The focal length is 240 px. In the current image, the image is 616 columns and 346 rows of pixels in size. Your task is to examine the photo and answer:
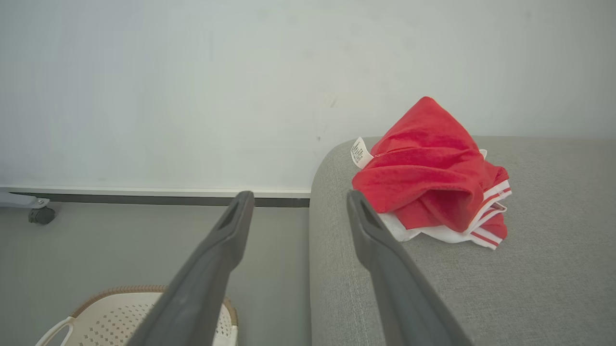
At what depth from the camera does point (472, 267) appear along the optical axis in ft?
0.695

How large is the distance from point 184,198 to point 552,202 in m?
0.813

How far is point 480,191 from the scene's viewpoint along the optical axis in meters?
0.171

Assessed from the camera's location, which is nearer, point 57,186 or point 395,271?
point 395,271

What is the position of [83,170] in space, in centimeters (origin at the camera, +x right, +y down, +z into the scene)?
(-66.4, -6.2, 66.0)

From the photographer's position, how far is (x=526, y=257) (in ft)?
0.698

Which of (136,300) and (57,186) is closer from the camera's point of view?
(136,300)

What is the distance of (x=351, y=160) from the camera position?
0.379 metres

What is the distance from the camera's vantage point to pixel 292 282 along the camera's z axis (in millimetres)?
554

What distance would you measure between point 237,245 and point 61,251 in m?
0.846

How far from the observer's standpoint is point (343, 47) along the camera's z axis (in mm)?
456

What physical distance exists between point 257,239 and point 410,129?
1.720ft

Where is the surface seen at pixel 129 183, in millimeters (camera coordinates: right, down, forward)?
(-541, -23, 688)

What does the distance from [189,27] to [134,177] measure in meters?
0.456

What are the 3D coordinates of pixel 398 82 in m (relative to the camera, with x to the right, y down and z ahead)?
(0.193, -0.234, 0.493)

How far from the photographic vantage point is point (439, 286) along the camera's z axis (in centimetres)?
20.5

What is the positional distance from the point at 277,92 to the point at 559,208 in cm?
50.7

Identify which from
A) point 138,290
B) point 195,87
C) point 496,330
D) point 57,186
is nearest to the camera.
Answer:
point 496,330

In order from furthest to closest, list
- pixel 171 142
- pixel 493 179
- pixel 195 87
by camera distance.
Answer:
pixel 171 142
pixel 195 87
pixel 493 179

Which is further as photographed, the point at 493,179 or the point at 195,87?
the point at 195,87

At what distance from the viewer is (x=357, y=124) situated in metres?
0.553

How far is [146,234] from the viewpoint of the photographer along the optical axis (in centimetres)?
65.7

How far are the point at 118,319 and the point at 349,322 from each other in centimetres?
46.0
